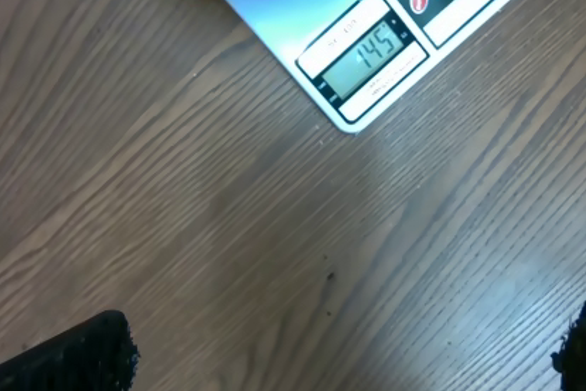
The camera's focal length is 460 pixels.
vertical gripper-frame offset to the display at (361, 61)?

Up: 0.9 cm.

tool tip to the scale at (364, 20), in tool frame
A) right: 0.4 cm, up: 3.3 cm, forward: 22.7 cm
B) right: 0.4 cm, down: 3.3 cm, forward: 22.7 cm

A

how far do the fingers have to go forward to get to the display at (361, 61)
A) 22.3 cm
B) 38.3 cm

A

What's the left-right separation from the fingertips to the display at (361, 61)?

Right: 0.2 cm.

